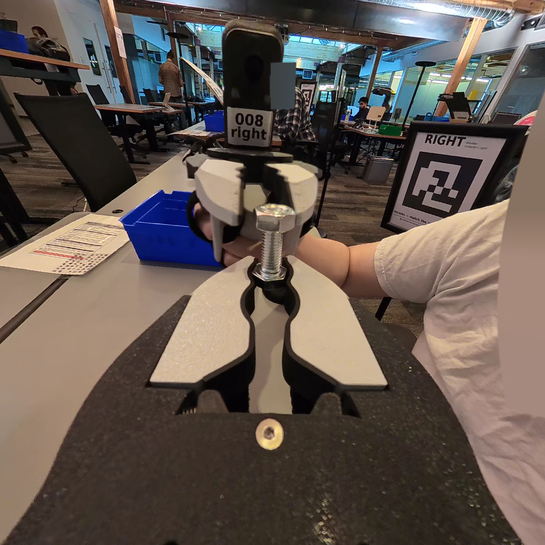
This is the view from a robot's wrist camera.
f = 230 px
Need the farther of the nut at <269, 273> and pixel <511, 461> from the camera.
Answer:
pixel <511, 461>
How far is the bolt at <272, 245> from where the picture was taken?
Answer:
0.103 metres
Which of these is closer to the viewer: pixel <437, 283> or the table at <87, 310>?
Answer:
pixel <437, 283>
